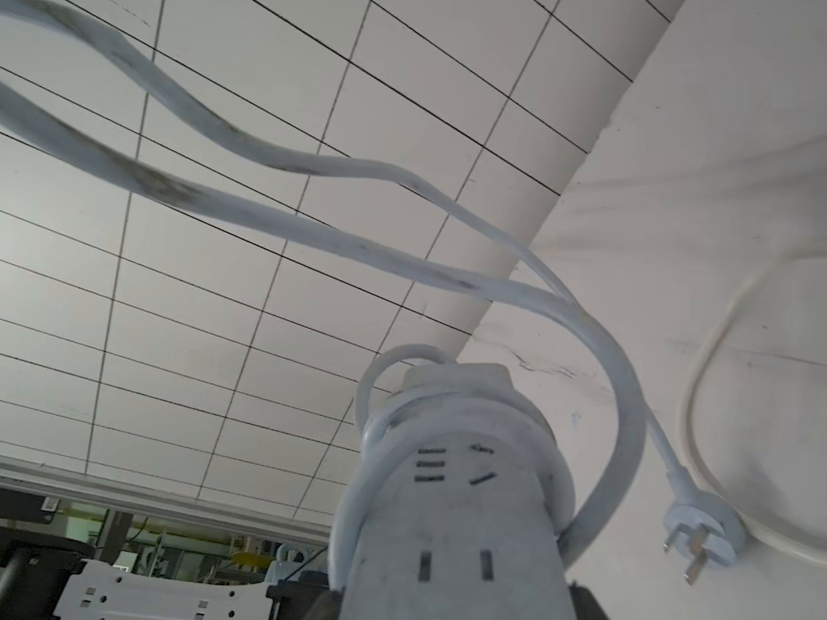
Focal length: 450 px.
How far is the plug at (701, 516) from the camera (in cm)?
24.3
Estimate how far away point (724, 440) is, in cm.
26.2
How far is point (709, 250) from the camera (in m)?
0.314
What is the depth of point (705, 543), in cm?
25.0
